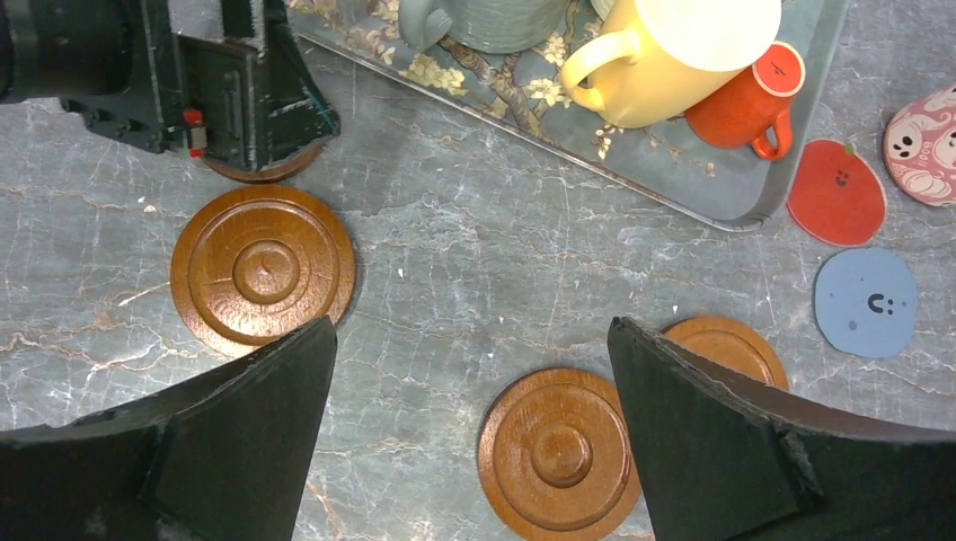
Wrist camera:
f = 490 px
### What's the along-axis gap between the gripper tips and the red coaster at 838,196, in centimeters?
19.4 cm

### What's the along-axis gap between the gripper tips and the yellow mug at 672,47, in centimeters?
16.1 cm

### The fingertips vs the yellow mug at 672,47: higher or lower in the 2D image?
lower

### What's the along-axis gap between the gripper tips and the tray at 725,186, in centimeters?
19.0 cm

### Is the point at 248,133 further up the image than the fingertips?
yes

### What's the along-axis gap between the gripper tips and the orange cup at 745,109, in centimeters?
20.2 cm

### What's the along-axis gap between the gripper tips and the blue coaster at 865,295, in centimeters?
13.1 cm

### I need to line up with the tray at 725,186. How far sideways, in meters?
right: 0.183 m

